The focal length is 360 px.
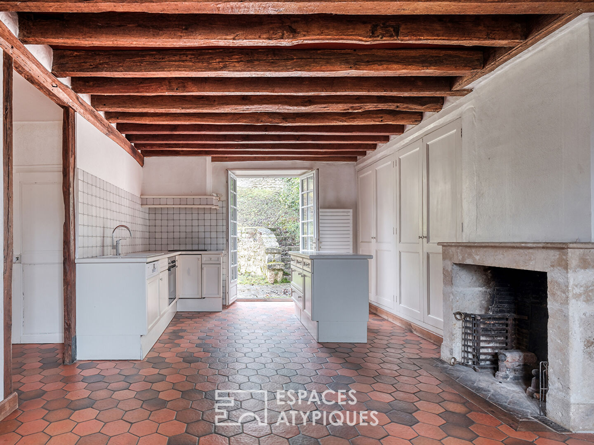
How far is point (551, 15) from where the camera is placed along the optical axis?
7.06 ft

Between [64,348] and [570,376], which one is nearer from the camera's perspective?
[570,376]

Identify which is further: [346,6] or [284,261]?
[284,261]

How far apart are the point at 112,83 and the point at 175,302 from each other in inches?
120

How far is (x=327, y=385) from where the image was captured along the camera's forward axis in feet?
8.63

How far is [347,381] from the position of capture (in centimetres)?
272

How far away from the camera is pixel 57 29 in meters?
2.31

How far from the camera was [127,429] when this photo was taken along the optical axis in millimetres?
2043

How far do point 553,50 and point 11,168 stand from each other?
3572mm

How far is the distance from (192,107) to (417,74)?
2.07 m

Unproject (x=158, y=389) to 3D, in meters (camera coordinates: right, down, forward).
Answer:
(-0.99, 1.19, 2.59)

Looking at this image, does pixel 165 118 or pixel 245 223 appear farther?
pixel 245 223

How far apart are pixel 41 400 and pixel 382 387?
91.1 inches

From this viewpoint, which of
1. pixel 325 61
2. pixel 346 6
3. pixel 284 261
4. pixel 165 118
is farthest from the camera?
pixel 284 261

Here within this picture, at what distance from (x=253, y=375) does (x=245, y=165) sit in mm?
3924

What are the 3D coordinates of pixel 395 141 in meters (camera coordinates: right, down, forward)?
(1.26, -1.03, 4.67)

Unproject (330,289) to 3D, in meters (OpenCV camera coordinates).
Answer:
(0.34, 0.68, 3.72)

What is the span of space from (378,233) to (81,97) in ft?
12.8

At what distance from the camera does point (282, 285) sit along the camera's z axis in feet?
30.4

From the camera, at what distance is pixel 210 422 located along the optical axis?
2.11 meters

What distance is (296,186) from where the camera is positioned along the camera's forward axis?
1210 cm

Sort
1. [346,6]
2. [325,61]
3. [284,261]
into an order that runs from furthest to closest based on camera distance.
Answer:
[284,261]
[325,61]
[346,6]

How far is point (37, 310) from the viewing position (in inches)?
146
